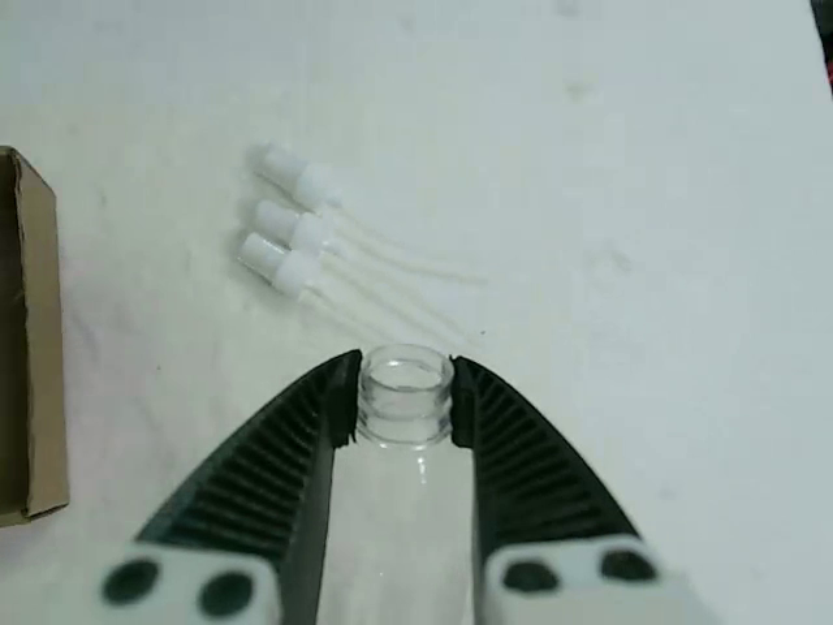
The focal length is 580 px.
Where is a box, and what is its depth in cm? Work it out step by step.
Location: (38, 350)
Opposite edges: (35, 171), (35, 518)
Size in pixels = 518 - 171 = 347 px
Physical size: about 15.8 cm
Depth = focal length * physical size / size in pixels = 580 * 15.8 / 347 = 26.4 cm
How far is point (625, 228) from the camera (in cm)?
37.9
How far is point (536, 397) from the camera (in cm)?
33.7
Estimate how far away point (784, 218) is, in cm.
41.3
